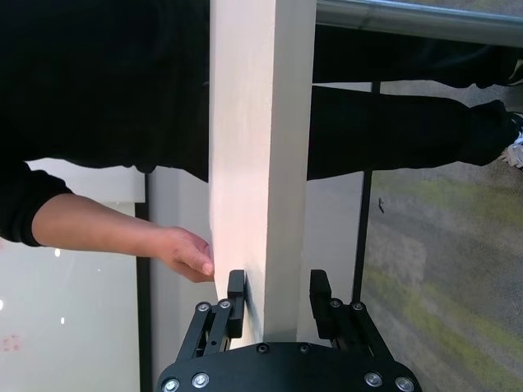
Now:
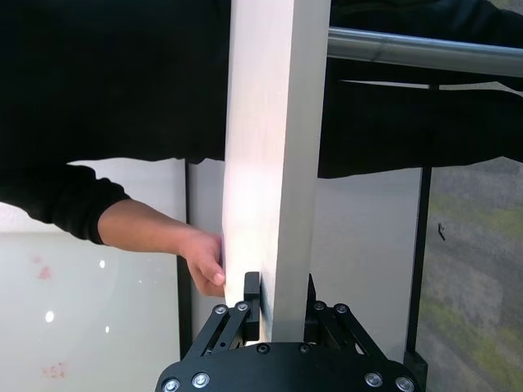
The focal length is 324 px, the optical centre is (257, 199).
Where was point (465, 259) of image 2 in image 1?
[399, 227]
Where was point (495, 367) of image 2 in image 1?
[419, 318]
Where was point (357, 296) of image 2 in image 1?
[307, 266]
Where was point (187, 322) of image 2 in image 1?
[146, 292]
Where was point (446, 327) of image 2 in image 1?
[384, 290]
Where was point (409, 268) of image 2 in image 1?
[354, 240]
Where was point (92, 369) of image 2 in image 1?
[48, 341]
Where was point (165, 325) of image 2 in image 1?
[124, 295]
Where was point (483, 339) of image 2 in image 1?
[411, 296]
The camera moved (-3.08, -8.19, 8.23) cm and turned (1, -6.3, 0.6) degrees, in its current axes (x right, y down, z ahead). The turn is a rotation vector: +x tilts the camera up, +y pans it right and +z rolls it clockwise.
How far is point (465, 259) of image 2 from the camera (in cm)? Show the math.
In image 1: (399, 227)
Lens distortion: small
Corrected for the turn = (399, 227) rotated by (-1, 6.3, -0.6) degrees = (444, 233)
Shift in y = 233 - 259 = -26 px
Pixels from centre = 233 - 199 = 34 px
Depth = (focal length * move down - pixels from centre * move ahead) / shift = (324 * (-8.19) - 34 * 8.23) / (-26) = (-2653.56 - 279.82) / (-26) = -2933.38 / (-26) = 112.8 cm
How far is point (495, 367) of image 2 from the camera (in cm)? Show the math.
In image 1: (419, 318)
Lens distortion: small
Corrected for the turn = (419, 318) rotated by (-1, 6.3, -0.6) degrees = (469, 330)
Shift in y = 330 - 367 = -37 px
Pixels from centre = 330 - 199 = 131 px
Depth = (focal length * move down - pixels from centre * move ahead) / shift = (324 * (-8.19) - 131 * 8.23) / (-37) = (-2653.56 - 1078.13) / (-37) = -3731.69 / (-37) = 100.9 cm
